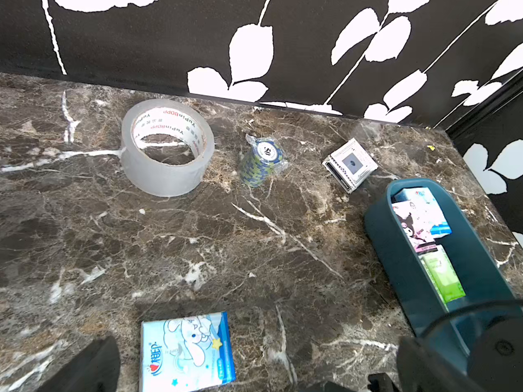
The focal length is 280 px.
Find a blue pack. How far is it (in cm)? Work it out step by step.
Position in the image: (187, 357)
Endpoints: (140, 364), (232, 352)
Size in pixels = √((232 - 140)² + (364 - 352)²) = 93 px
Physical size ≈ 7.3 cm
Depth = focal length · physical size / size in pixels = 280 · 7.3 / 93 = 22.0 cm
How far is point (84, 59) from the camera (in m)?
0.358
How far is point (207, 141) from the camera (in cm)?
32.3
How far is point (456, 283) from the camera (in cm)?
39.6
